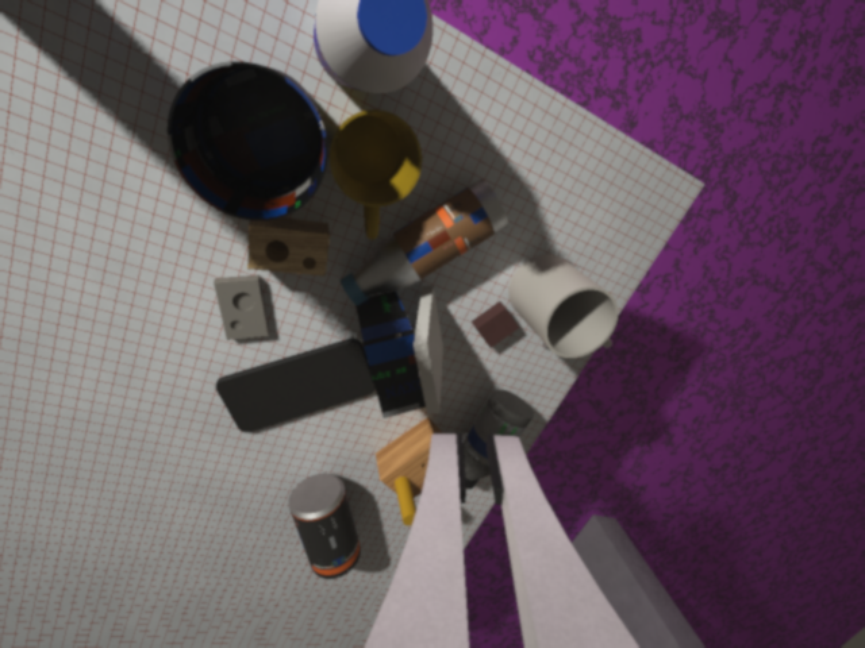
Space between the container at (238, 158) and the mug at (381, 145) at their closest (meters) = 0.004
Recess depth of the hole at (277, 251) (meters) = 0.033
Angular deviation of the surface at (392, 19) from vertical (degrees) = 90
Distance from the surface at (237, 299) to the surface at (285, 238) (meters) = 0.091
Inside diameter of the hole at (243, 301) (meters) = 0.020
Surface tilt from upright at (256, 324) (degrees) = 90
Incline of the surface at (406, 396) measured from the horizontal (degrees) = 0
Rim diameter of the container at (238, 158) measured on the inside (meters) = 0.087
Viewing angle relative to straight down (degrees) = 31
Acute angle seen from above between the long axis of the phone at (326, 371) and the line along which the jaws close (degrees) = 13
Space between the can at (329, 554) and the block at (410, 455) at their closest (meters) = 0.044
